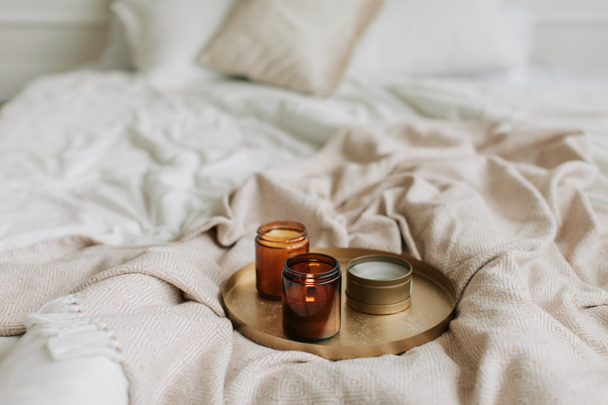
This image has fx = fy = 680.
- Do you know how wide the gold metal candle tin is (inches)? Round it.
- 3 in
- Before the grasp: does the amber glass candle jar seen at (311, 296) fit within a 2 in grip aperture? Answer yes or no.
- no
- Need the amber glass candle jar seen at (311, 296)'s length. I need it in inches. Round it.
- It comes to about 4 in.
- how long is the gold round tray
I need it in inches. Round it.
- It measures roughly 11 in.
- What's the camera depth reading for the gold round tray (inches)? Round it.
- About 34 in.
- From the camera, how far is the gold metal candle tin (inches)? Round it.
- The depth is 34 in.
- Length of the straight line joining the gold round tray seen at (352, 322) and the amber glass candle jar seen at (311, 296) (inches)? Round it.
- approx 4 in
